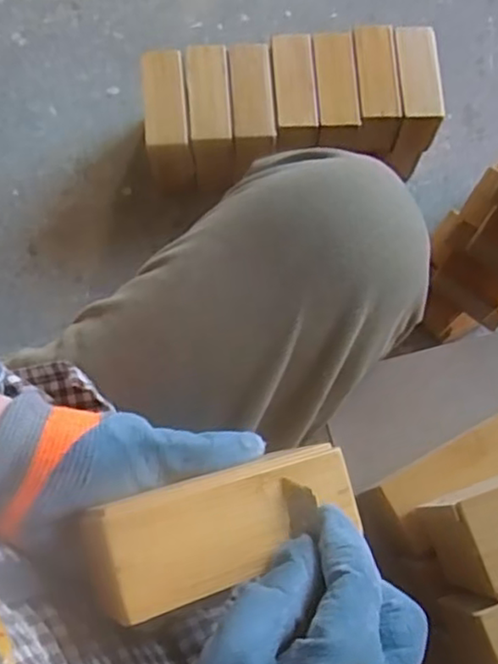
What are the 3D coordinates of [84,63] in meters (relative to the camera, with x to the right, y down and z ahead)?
(-0.234, -0.382, 1.010)

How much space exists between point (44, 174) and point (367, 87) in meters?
0.454

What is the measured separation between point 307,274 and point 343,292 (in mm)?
24

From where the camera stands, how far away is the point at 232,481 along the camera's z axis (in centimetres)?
30.7

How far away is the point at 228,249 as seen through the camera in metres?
0.387

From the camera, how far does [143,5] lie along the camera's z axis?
3.471 ft

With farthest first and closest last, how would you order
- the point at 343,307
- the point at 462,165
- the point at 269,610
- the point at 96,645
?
1. the point at 462,165
2. the point at 343,307
3. the point at 96,645
4. the point at 269,610

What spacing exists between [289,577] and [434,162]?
817 millimetres

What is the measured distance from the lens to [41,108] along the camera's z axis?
0.981 metres

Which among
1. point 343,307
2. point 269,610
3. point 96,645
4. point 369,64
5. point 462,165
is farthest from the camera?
point 462,165

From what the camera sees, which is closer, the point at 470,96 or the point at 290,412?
the point at 290,412

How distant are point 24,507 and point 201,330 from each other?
134mm

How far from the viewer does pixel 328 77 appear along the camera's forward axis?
2.758ft

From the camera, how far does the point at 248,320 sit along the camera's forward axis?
38.0 cm

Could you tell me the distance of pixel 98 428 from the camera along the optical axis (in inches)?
12.96

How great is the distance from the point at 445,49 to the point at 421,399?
731mm

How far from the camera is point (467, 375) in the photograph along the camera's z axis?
18.83 inches

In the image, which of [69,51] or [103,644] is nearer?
[103,644]

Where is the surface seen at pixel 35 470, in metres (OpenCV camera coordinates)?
(-0.100, 0.066, 0.313)

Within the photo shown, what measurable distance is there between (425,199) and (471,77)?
0.669 ft

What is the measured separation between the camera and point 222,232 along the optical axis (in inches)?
15.63

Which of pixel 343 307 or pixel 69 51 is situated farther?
pixel 69 51

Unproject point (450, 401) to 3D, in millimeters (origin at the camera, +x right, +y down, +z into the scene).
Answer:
(147, 52, 470)
